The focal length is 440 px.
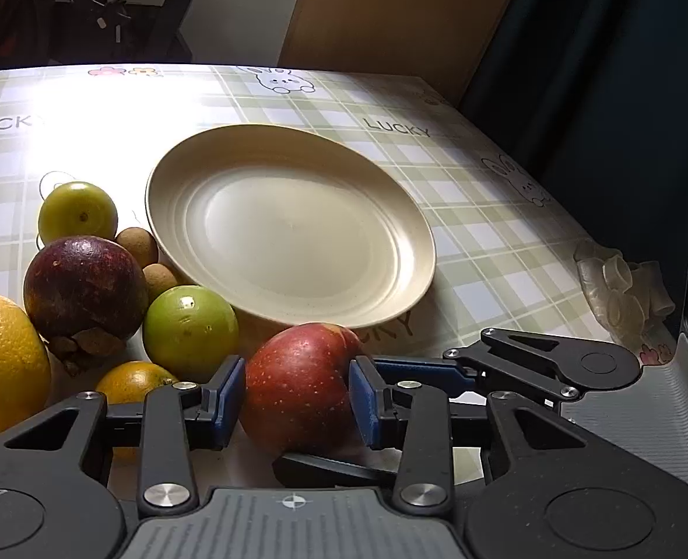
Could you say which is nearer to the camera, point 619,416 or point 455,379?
point 619,416

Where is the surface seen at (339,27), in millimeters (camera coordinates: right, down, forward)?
(2, -398, 612)

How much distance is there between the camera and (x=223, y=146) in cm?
30.9

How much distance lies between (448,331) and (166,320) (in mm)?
190

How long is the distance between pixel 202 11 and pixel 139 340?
1272mm

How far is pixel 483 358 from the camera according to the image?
195 millimetres

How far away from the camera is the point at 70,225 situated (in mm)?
193

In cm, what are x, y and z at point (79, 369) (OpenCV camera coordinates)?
(-11.1, 4.0, 15.8)

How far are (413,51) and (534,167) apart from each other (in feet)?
0.887

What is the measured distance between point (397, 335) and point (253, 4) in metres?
1.244

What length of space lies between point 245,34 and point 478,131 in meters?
0.962

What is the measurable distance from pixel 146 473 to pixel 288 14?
1.397 m

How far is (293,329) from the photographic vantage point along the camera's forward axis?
167 mm

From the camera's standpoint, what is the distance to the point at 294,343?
0.160 metres

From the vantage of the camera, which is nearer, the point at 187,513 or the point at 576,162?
the point at 187,513

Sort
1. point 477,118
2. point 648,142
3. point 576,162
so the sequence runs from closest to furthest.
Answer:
1. point 648,142
2. point 576,162
3. point 477,118

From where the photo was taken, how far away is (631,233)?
0.469m

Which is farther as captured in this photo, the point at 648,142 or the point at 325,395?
the point at 648,142

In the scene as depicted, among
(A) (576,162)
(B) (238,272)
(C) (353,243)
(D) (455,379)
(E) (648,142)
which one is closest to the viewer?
(D) (455,379)

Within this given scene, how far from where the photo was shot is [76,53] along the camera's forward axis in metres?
0.869

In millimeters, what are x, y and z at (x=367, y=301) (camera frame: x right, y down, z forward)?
(15, 14, 277)

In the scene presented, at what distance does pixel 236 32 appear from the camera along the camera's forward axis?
3.859ft

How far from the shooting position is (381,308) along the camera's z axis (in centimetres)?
26.6
